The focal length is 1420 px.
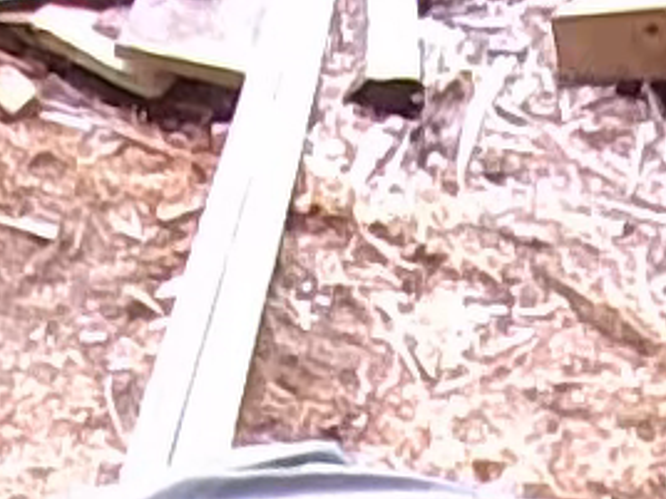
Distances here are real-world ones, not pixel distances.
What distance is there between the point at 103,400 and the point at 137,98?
0.891 feet

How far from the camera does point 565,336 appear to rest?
2.995 feet

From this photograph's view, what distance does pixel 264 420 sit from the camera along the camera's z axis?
33.51 inches

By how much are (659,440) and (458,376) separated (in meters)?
0.129

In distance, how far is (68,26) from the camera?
104.5cm

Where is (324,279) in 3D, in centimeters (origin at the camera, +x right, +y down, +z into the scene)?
(-0.6, 2.0, 92.8)

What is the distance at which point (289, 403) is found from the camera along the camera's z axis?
859 mm

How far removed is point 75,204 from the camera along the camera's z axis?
3.064ft

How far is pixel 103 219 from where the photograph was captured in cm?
92.8

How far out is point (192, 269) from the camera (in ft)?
2.994

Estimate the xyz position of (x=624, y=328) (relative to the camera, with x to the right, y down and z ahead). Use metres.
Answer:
(0.187, 0.051, 0.914)

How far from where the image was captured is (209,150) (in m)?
1.015

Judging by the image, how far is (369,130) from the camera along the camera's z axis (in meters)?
1.039

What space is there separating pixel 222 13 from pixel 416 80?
15.6 cm

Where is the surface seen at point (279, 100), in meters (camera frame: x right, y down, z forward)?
(-0.039, -0.109, 1.040)
